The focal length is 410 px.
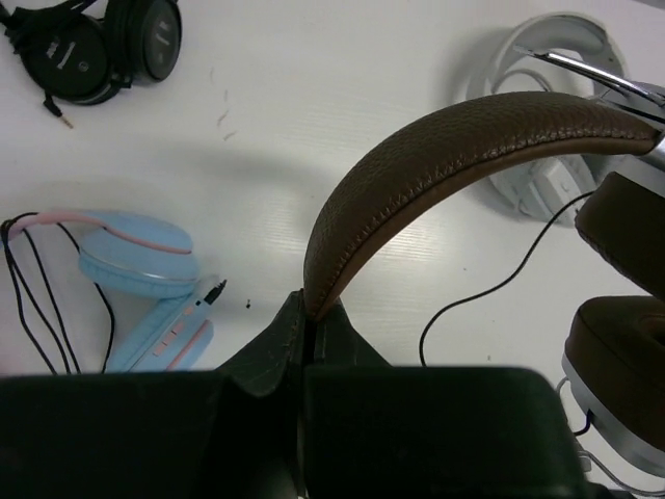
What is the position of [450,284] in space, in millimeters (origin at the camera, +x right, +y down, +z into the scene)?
(127, 38, 454)

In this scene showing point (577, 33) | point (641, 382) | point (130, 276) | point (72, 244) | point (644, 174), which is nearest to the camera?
point (644, 174)

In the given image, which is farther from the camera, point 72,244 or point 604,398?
point 72,244

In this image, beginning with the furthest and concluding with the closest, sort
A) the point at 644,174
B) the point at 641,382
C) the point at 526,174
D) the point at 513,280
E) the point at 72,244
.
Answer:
the point at 513,280 > the point at 526,174 > the point at 72,244 > the point at 641,382 > the point at 644,174

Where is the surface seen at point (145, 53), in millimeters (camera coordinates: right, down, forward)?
(-145, -150, 308)

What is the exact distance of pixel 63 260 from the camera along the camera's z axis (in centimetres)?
34.9

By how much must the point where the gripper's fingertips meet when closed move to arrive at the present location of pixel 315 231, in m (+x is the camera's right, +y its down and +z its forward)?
(0.000, -0.024, -0.025)

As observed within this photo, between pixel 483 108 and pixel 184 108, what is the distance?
0.33 meters

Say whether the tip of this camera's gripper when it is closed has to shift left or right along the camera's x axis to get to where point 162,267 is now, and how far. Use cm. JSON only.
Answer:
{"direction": "left", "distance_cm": 12.5}

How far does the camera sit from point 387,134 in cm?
42.0

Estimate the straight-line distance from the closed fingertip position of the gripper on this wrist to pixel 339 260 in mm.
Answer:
46

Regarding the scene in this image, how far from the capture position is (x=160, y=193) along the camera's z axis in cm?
36.8

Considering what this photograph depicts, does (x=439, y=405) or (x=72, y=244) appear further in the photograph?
(x=72, y=244)

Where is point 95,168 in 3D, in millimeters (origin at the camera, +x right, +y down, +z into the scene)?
(-210, -71, 352)

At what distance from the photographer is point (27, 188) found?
33.9 centimetres

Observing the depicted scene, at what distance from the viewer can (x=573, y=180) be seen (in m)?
0.38

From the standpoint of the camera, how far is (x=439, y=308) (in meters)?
0.45

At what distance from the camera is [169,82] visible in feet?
1.19

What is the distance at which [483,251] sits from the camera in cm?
46.2

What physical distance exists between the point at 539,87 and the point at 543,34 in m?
0.07

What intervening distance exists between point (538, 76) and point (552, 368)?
34.9 centimetres

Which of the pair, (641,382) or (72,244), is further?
(72,244)

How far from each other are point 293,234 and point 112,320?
0.597 ft

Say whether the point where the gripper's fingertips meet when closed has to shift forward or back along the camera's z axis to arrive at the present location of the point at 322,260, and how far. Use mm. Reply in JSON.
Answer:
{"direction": "back", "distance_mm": 39}

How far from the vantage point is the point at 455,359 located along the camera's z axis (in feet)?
1.52
